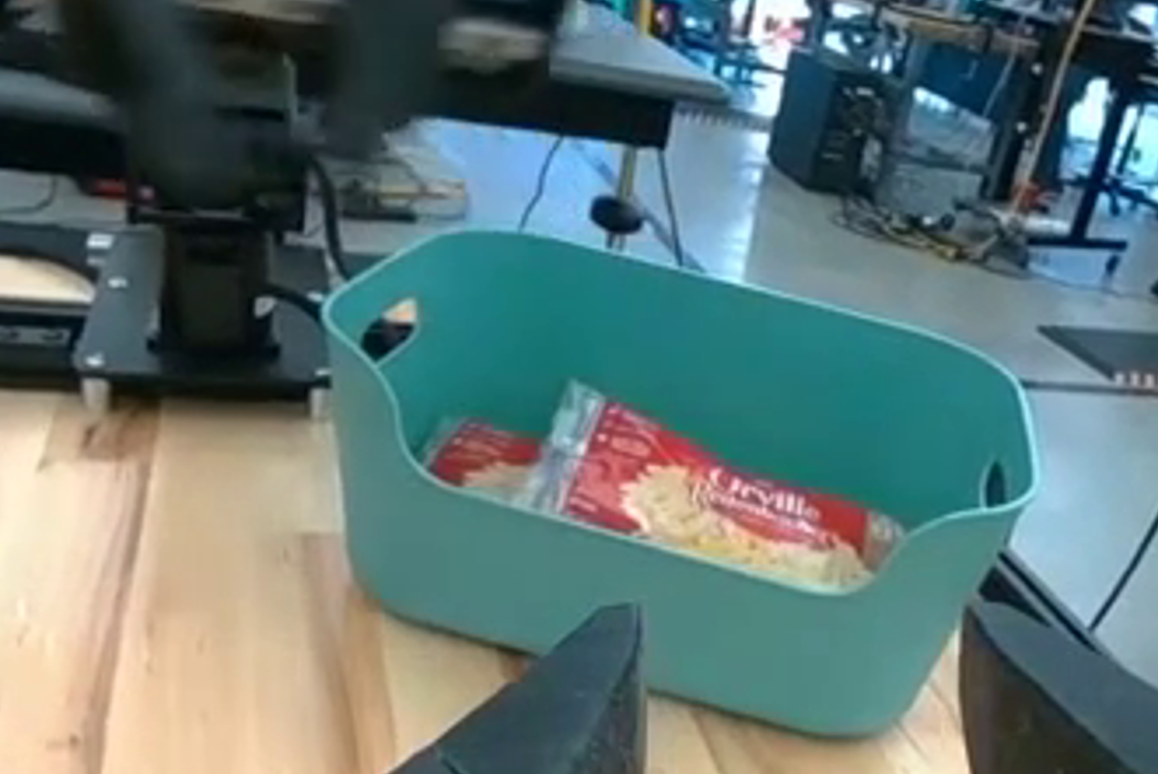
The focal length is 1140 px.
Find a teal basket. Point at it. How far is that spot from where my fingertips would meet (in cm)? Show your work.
Where the fingertips would meet: at (818, 644), depth ≈ 10.9 cm
Teal basket: at (830, 397), depth ≈ 55.1 cm
Ahead = object depth − fingertip depth = 55.1 − 10.9 = 44.2 cm
Right of the fingertips ≈ 4.9 cm
Down from the fingertips ≈ -4.4 cm
Distance = √(ahead² + right² + down²) = √(44.2² + 4.9² + (-4.4)²) = 44.7 cm
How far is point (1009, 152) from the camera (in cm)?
430.7
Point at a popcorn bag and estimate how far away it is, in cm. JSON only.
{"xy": [627, 478], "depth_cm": 46.2}
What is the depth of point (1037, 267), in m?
4.404
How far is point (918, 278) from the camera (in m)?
3.920
